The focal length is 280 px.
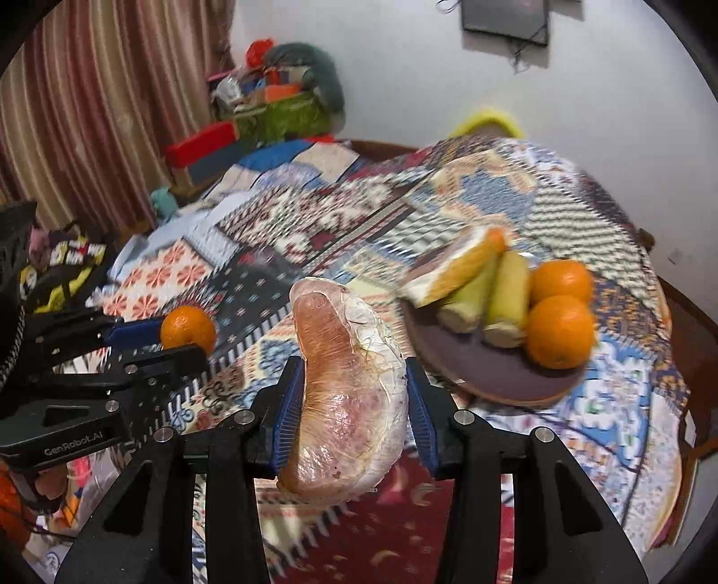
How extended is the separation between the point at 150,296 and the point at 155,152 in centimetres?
155.9

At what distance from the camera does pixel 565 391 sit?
0.154 meters

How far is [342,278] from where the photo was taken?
271 mm

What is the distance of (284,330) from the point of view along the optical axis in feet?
0.756

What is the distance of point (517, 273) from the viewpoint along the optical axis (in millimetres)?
225

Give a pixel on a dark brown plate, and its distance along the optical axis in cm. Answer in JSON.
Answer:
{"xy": [502, 377], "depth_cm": 18.6}

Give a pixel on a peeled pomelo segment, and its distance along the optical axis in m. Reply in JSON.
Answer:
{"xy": [348, 395], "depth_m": 0.099}

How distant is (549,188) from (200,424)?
60.1cm

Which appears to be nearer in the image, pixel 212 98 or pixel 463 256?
pixel 463 256

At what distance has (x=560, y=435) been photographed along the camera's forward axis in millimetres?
145

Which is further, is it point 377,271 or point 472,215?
point 472,215

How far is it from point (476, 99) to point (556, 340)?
4.412 ft

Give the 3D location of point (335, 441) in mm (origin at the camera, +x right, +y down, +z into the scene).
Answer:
(-5, 51, 89)

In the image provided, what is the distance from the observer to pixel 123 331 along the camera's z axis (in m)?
0.127

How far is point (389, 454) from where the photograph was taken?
0.089 meters

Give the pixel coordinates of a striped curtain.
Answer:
[90,112]

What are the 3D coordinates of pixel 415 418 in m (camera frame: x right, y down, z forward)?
(0.022, 0.041, 0.087)

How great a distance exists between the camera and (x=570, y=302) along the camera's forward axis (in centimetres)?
15.8

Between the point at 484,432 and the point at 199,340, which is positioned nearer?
the point at 484,432
